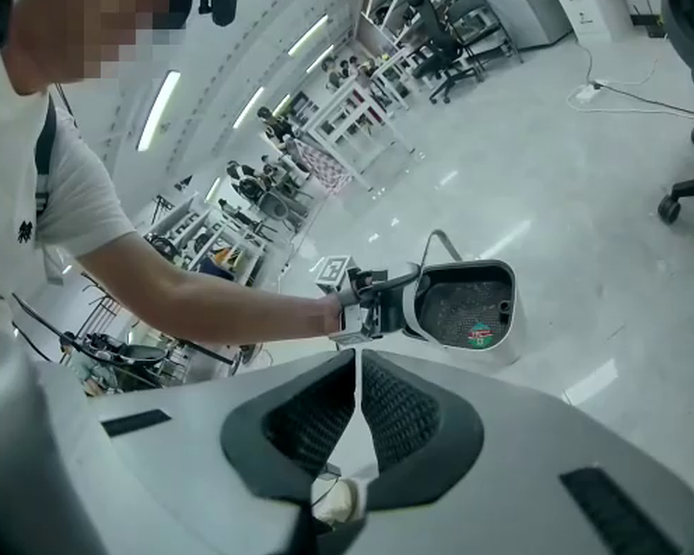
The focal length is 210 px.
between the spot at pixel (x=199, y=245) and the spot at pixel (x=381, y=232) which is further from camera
the spot at pixel (x=199, y=245)
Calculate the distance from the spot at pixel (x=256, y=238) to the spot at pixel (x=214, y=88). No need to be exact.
~3.0 meters
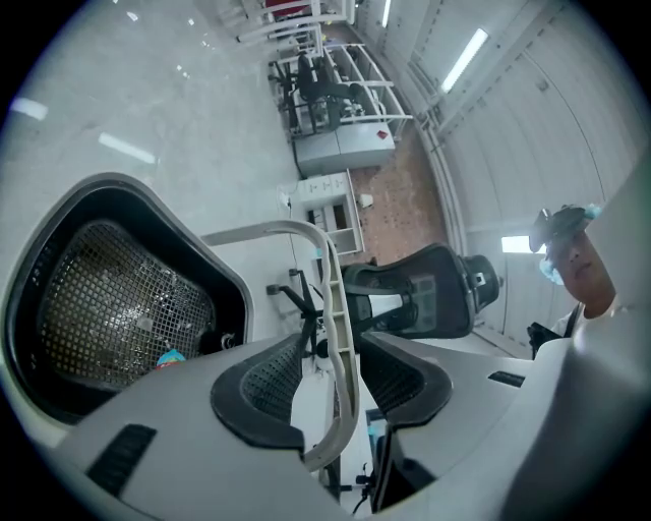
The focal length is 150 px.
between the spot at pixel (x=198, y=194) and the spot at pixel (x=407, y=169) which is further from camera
the spot at pixel (x=407, y=169)
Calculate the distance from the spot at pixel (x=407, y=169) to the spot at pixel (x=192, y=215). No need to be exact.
~3.2 meters
